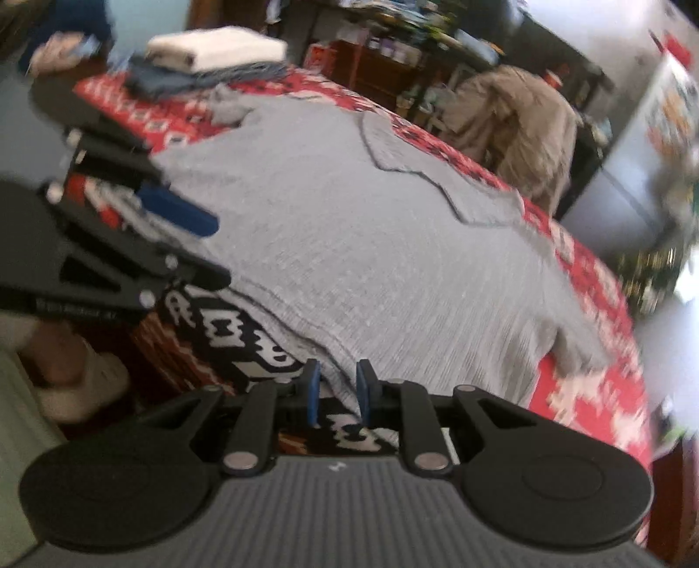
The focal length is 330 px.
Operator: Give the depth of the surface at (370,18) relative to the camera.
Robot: 139.6 centimeters.
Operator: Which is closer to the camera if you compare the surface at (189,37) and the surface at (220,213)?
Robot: The surface at (220,213).
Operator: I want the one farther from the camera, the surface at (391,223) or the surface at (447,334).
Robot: The surface at (391,223).
